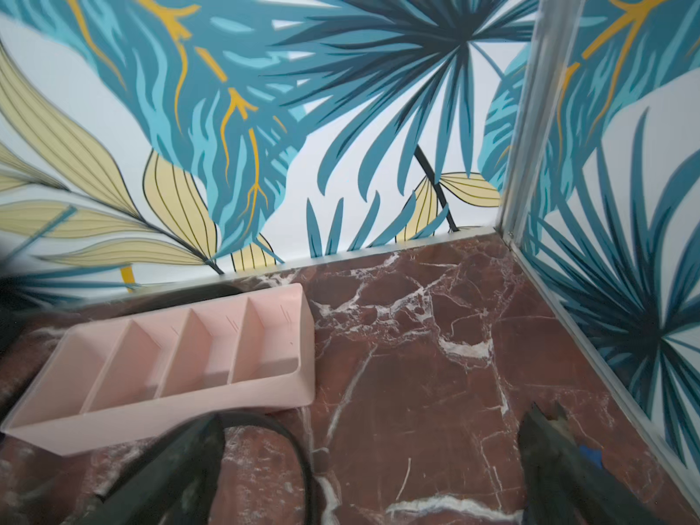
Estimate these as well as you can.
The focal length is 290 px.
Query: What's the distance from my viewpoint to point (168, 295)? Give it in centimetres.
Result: It's 51.9 cm away.
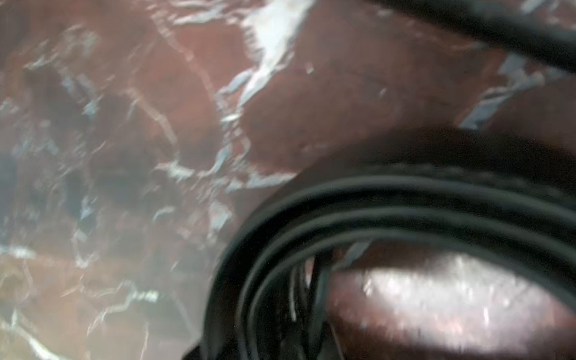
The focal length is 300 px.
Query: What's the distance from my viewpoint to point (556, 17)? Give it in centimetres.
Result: It's 6.1 cm away.
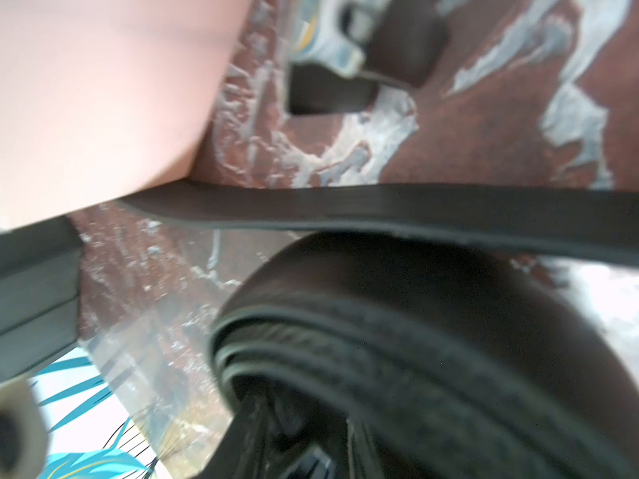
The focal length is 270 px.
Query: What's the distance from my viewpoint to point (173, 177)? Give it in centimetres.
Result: It's 12.2 cm away.
